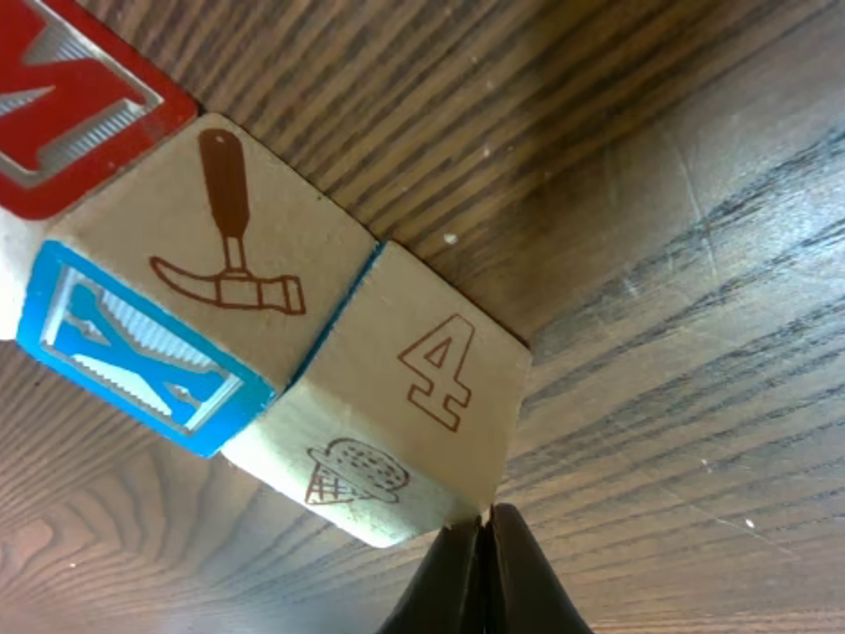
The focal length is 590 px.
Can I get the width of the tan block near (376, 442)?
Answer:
1.2 in.
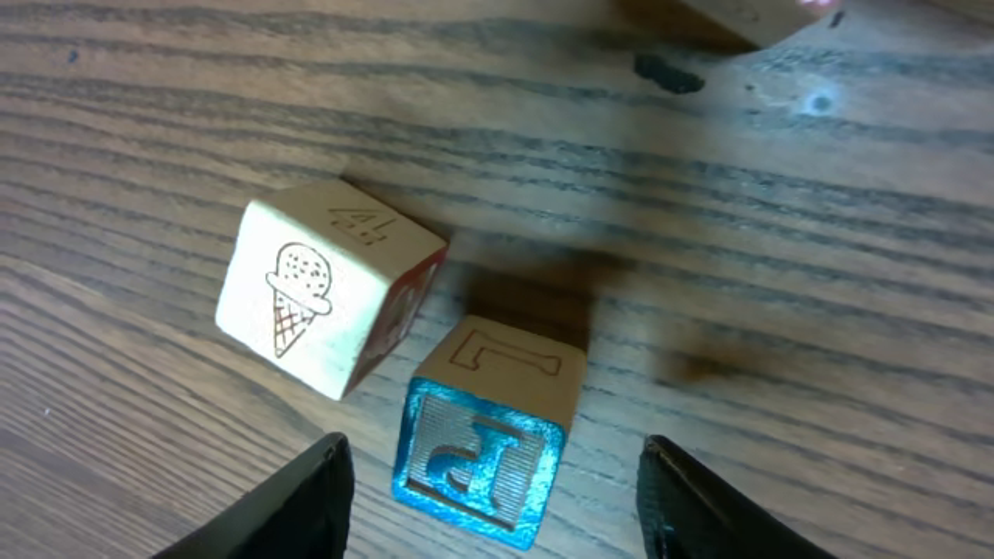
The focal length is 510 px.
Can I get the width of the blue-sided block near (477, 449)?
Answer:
1.2 in.
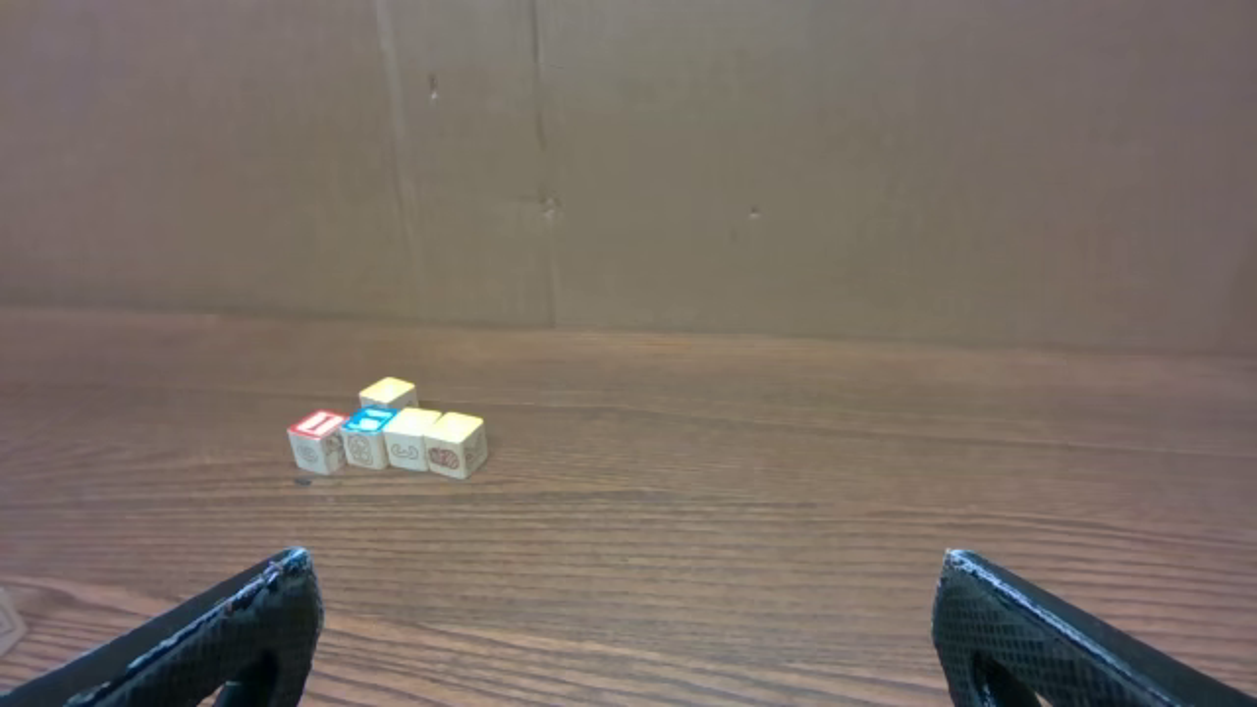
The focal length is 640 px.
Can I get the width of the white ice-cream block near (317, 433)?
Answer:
1.3 in.
